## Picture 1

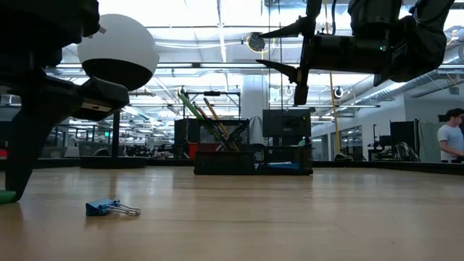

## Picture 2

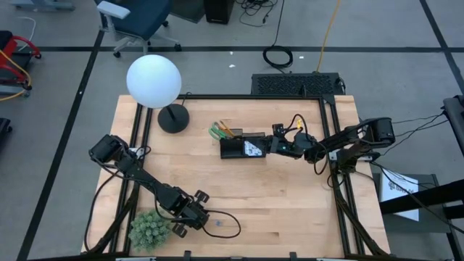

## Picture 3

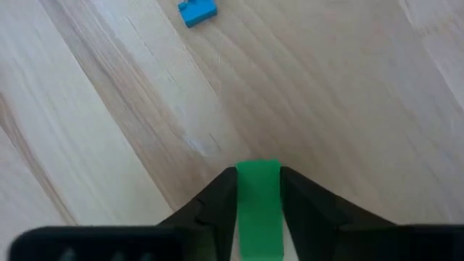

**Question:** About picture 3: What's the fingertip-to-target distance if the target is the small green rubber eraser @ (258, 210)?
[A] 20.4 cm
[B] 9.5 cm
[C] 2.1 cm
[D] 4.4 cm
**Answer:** [C]

